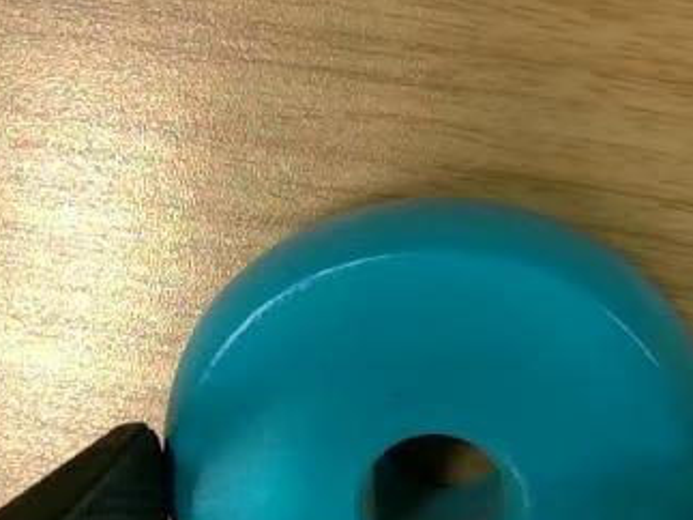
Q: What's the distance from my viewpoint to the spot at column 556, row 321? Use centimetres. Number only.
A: 8.3
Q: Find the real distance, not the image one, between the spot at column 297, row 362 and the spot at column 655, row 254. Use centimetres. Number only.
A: 4.5
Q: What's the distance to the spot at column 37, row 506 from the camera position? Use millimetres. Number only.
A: 78
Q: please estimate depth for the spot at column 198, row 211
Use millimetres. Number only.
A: 108
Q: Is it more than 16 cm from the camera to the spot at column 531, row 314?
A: No.
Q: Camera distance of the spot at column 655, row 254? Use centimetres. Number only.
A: 9.9
